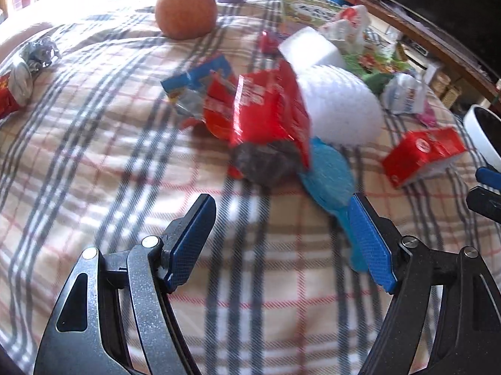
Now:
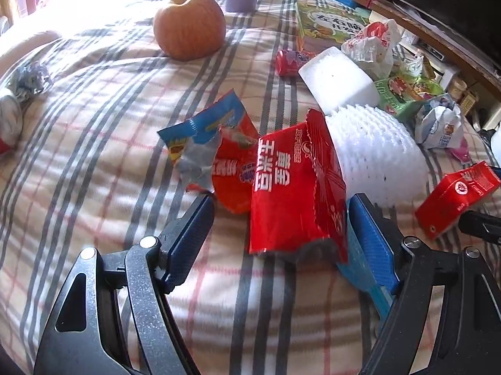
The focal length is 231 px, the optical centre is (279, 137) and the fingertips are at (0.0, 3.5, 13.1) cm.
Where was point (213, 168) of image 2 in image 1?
[205, 104]
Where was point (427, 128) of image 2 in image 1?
[391, 93]
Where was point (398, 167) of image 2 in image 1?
[358, 113]
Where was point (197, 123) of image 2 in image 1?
[192, 75]
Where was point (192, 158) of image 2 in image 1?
[186, 106]
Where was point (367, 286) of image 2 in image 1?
[334, 210]
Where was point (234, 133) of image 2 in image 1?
[222, 78]
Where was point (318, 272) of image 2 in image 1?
[289, 194]
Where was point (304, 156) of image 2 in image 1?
[276, 89]
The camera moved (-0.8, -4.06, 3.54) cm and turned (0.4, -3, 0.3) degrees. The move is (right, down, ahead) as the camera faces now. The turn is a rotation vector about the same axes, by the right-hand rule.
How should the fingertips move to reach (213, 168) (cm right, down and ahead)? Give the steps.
Match in image 1: (205, 104)
Lens distortion: small
With the camera's turn undone = (205, 104) rotated by (-0.4, 3, -0.3) degrees = (218, 106)
Parallax in y = 106 − 168 = -62 px
Pixels from centre = 106 − 137 = -31 px
Depth = (focal length × move down − pixels from centre × move ahead) ÷ parallax = (231 × (-4.06) − (-31) × 3.54) ÷ (-62) = (-937.86 − (-109.74)) ÷ (-62) = -828.12 ÷ (-62) = 13.4 cm
Right of the camera = (x − centre x) × depth ÷ focal length = (213 − 279) × 13.4 ÷ 231 = -3.8 cm
Down from the camera = (y − centre y) × depth ÷ focal length = (168 − 137) × 13.4 ÷ 231 = 1.8 cm
From the fingertips = (right, down, depth) − fingertips = (-3.8, 1.8, 13.4) − (0.0, 3.5, 13.1) = (-3.8, -1.7, 0.3) cm
Between the fingers? maybe
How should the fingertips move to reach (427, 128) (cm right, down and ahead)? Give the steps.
Match in image 1: (391, 93)
Lens distortion: too large to triangulate
Depth by eye ≈ 19.9 cm
Right of the camera ≈ 15.0 cm
Down from the camera ≈ -0.9 cm
From the fingertips = (right, down, depth) − fingertips = (15.0, -0.9, 19.9) − (0.0, 3.5, 13.1) = (15.0, -4.4, 6.8) cm
Between the fingers? no
